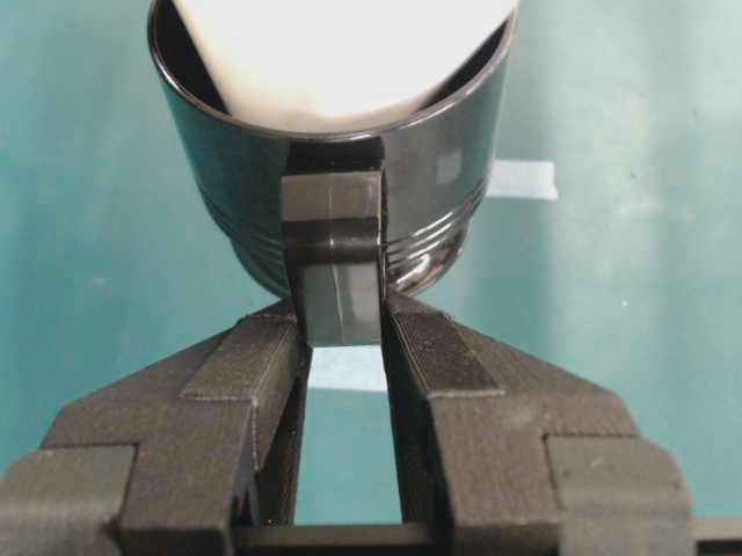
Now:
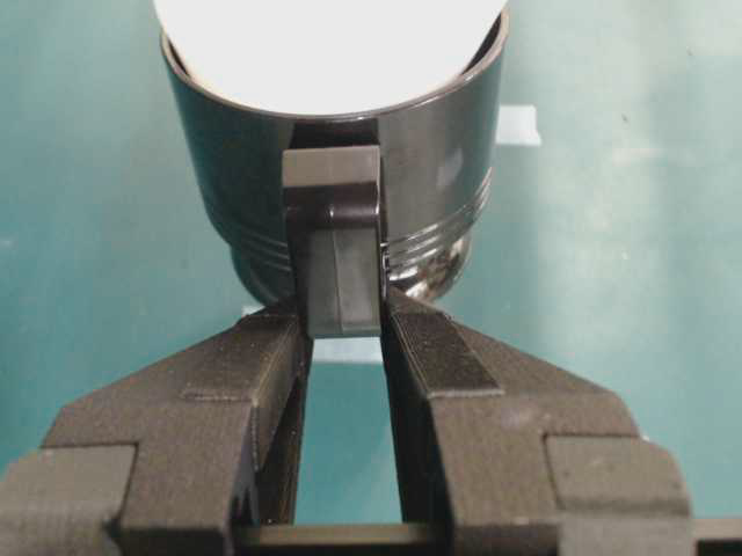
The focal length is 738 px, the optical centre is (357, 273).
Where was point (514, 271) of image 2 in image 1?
[531, 315]
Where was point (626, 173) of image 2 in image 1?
[631, 226]
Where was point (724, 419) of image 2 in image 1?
[701, 447]
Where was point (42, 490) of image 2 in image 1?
on the gripper
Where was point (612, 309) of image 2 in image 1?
[613, 350]
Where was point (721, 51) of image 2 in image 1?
[723, 108]
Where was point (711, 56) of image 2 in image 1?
[713, 113]
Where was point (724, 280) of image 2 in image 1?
[709, 326]
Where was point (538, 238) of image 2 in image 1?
[552, 285]
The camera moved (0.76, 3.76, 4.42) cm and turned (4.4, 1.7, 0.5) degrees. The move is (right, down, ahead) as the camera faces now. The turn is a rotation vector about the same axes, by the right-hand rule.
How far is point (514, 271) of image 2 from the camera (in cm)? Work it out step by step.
Same point in image 1: (531, 315)
Lens distortion: small
With the camera's turn undone = (531, 315) rotated by (-4.4, -1.7, -0.5) degrees = (510, 370)
Parallax in y = 370 − 271 = 99 px
Pixels from centre = 370 − 273 = 97 px
Depth = (focal length × move down − pixels from centre × move ahead) / parallax = (738 × 3.76 − 97 × 4.42) / 99 = (2774.88 − 428.74) / 99 = 2346.14 / 99 = 23.7 cm
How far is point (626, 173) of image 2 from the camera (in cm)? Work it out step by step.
Same point in image 1: (631, 226)
Lens distortion: small
With the camera's turn undone = (631, 226) rotated by (-4.4, -1.7, -0.5) degrees = (606, 281)
Parallax in y = 281 − 173 = 108 px
Pixels from centre = 281 − 273 = 8 px
Depth = (focal length × move down − pixels from centre × move ahead) / parallax = (738 × 3.76 − 8 × 4.42) / 108 = (2774.88 − 35.36) / 108 = 2739.52 / 108 = 25.4 cm
